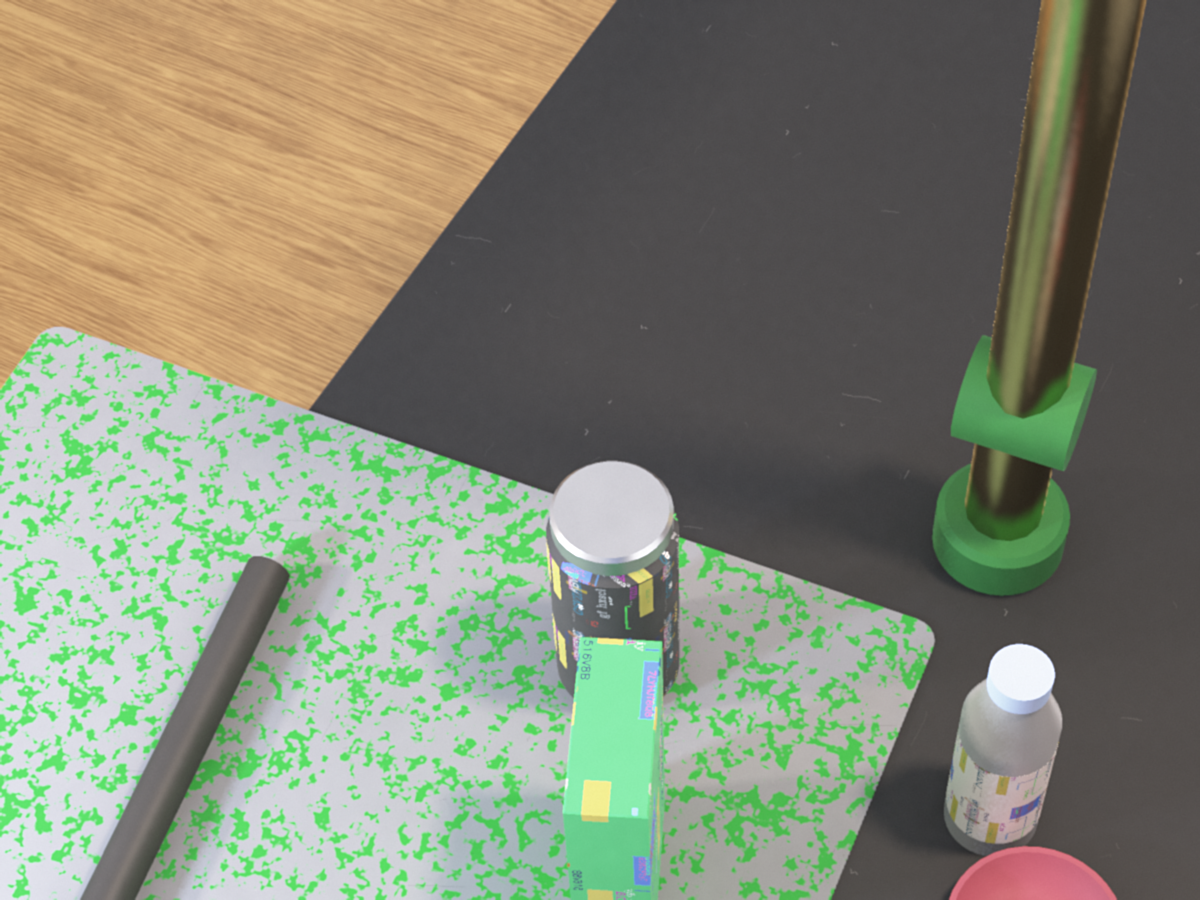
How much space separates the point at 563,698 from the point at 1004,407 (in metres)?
0.282

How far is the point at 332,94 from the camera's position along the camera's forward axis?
267.8 centimetres

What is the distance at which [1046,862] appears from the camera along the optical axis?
123.9 cm

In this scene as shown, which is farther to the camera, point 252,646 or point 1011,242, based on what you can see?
point 252,646

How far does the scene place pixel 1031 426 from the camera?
123.2 centimetres

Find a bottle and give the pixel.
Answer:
[1004,753]

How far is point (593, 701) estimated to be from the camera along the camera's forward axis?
3.696 ft

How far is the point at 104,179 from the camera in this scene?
8.584 ft

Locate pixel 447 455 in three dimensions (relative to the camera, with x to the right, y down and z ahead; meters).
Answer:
(-0.087, 0.003, 1.411)

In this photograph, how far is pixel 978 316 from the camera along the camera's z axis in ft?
4.784

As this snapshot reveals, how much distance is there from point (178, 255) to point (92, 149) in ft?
0.603

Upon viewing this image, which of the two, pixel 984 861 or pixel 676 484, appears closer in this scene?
pixel 984 861

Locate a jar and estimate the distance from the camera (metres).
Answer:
(613, 563), 1.185 metres

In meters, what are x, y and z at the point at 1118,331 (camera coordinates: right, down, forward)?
(0.304, -0.070, 1.449)

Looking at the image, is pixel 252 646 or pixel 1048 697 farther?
pixel 252 646

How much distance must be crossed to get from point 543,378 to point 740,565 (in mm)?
173

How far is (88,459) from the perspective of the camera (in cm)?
141.4

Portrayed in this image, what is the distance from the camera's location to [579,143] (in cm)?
154.6

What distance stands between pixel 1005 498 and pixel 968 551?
45 mm
